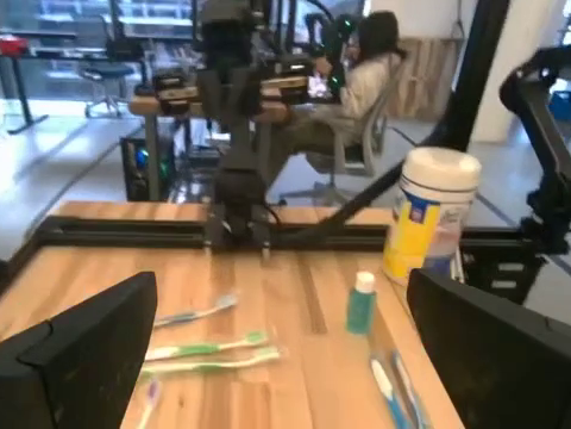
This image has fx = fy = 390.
How far to go forward till I'm level with the green toothbrush at (267, 353)? Answer: 12.2 inches
